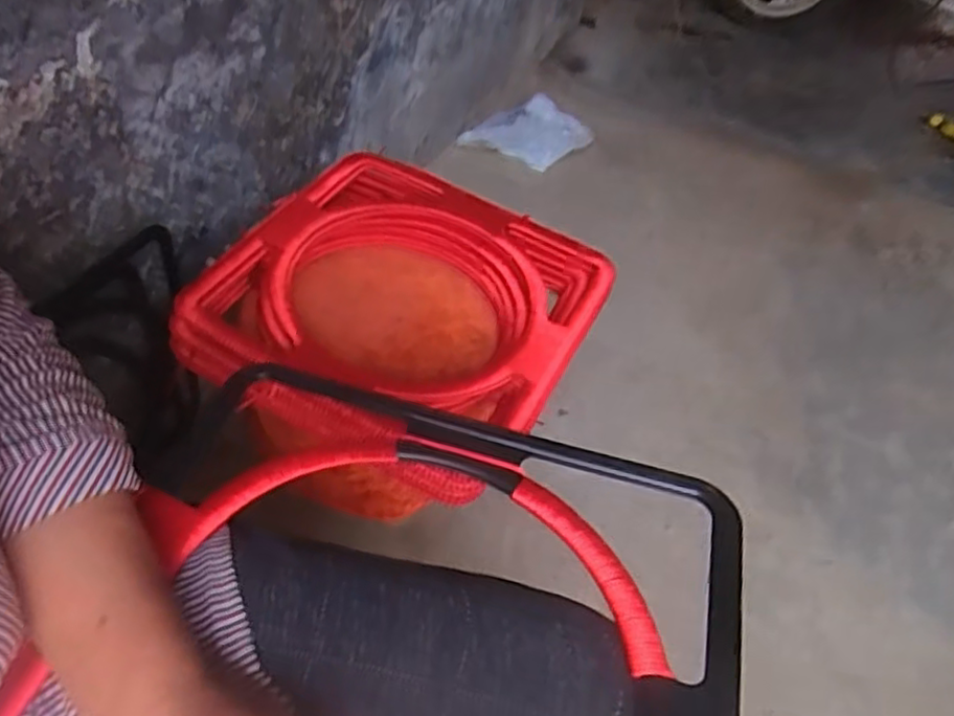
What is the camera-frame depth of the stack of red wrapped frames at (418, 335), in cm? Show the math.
Edge pixels: (226, 250), (533, 427)
Real size across the view ≈ 35.9 cm
Size in the image = √((533 − 226)² + (427 − 250)²) = 354 px
Focal length ≈ 710 px
Distance = focal length × real size / size in the image = 710 × 35.9 / 354 = 72.0 cm
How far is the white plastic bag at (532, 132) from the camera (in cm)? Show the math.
Edge pixels: (456, 142), (592, 135)
Real size across the view ≈ 29.0 cm
Size in the image = √((592 − 456)² + (142 − 135)²) = 136 px
Distance = focal length × real size / size in the image = 710 × 29.0 / 136 = 151.4 cm
